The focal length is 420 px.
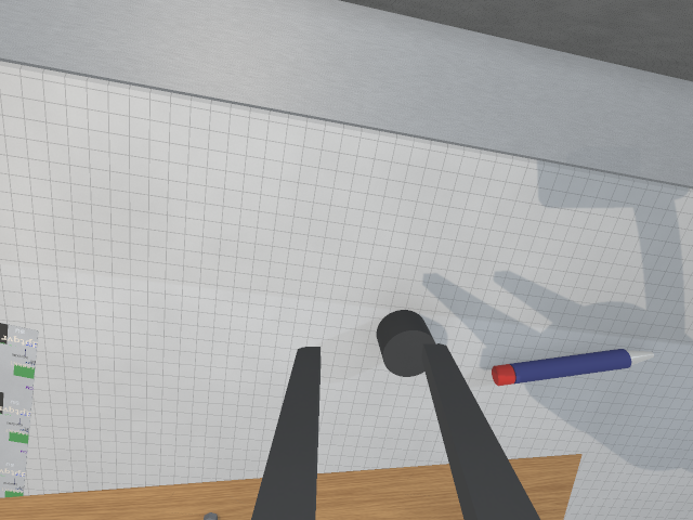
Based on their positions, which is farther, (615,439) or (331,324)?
(615,439)

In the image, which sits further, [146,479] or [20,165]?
[146,479]

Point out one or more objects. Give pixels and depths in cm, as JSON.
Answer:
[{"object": "marker", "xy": [567, 365], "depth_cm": 28.9}, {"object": "cylinder", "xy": [403, 342], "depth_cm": 25.3}]

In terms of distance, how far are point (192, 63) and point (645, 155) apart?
3.423ft

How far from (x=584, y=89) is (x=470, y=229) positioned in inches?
34.76

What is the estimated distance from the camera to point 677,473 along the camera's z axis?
0.360 metres

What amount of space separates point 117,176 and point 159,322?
0.299 ft

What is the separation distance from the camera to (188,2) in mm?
798

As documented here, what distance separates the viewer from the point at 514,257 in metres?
0.267

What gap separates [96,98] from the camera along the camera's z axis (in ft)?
0.692

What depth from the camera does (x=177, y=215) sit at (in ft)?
0.777

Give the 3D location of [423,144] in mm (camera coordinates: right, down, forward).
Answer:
(43, -65, 235)

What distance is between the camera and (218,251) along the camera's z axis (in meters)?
0.247

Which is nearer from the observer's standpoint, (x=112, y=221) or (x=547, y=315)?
(x=112, y=221)

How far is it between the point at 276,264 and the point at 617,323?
24.0cm

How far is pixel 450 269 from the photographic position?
0.266 m

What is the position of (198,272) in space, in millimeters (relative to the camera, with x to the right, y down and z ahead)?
(-88, 7, 251)

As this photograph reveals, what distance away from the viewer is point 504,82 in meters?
0.906
